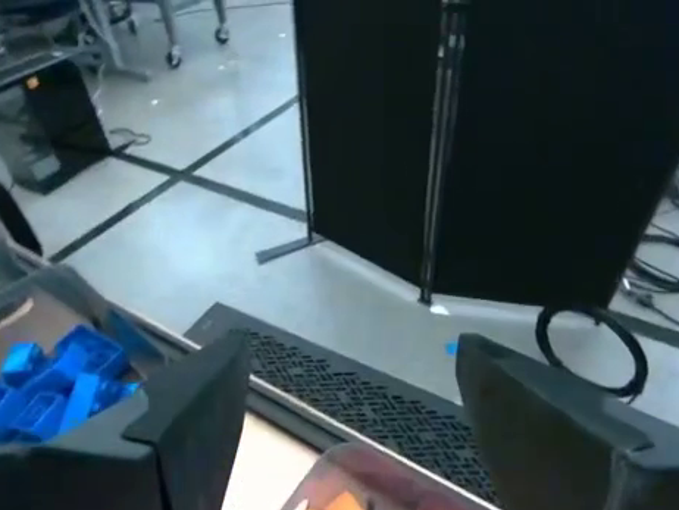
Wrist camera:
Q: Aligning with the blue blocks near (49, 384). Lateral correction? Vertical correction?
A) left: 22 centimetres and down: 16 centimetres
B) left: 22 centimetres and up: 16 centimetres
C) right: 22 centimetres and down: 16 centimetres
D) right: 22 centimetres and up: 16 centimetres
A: A) left: 22 centimetres and down: 16 centimetres
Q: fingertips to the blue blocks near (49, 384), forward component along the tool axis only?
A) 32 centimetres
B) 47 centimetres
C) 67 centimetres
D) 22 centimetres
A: D) 22 centimetres
